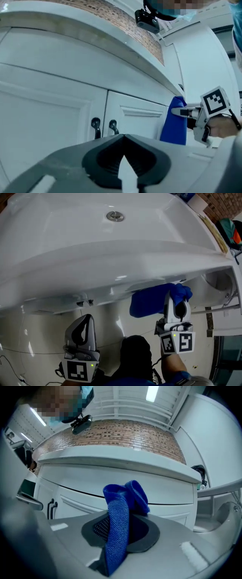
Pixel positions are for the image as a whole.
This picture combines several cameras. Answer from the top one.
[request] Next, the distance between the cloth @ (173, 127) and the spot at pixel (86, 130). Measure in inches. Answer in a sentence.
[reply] The Euclidean distance from the cloth @ (173, 127) to the spot at pixel (86, 130) measures 11.4 inches.
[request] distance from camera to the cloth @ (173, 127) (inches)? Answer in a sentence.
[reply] From the viewpoint of this photo, the cloth @ (173, 127) is 9.0 inches away.
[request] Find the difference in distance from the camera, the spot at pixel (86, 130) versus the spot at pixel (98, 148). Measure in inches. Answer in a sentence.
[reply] The extra depth of the spot at pixel (86, 130) over the spot at pixel (98, 148) is 2.6 inches.
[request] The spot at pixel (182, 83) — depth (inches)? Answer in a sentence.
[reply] The picture puts the spot at pixel (182, 83) at a depth of 45.5 inches.
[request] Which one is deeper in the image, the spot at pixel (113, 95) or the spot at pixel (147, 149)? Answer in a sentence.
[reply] From the camera's viewpoint, the farther of the spot at pixel (147, 149) and the spot at pixel (113, 95) is the spot at pixel (113, 95).
